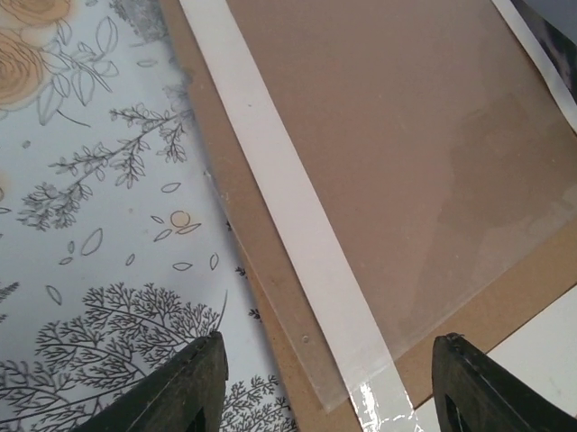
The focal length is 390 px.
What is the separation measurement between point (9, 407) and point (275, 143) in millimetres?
134

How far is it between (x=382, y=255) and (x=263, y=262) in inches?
2.31

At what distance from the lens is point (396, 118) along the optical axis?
0.223 m

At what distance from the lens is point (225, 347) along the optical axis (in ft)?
0.484

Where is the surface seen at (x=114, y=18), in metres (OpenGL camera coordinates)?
(-0.079, 0.091, -0.184)

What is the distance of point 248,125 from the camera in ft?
0.601

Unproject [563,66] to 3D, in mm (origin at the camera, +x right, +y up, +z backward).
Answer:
(262, 143, -347)

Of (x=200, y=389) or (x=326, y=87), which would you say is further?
(x=326, y=87)

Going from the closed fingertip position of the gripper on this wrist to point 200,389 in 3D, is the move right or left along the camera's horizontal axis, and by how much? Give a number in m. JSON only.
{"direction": "left", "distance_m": 0.027}

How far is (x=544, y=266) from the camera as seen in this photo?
22.4 centimetres

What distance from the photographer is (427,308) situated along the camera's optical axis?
0.596 ft

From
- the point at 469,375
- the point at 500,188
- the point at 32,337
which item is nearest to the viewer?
the point at 469,375

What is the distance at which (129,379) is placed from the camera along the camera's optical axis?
133 millimetres

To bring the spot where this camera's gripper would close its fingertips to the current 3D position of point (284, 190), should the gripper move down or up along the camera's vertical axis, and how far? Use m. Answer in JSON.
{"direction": "up", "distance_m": 0.046}

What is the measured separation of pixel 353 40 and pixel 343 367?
0.616 ft

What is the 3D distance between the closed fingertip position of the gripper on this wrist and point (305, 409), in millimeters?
65

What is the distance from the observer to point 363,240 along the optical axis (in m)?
0.182

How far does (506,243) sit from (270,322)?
0.496 ft

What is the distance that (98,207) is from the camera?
150 millimetres

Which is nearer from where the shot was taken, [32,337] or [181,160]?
[32,337]

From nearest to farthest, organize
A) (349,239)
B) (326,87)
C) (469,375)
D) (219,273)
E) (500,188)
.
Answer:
(469,375), (219,273), (349,239), (326,87), (500,188)

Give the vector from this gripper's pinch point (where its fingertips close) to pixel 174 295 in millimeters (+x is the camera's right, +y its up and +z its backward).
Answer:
(-52, 5, -53)

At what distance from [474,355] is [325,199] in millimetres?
117

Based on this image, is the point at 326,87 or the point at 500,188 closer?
the point at 326,87

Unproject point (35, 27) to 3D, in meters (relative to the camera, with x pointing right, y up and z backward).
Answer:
(-0.104, 0.078, -0.169)

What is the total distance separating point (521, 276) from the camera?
0.699ft

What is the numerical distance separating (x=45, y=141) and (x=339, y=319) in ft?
0.437
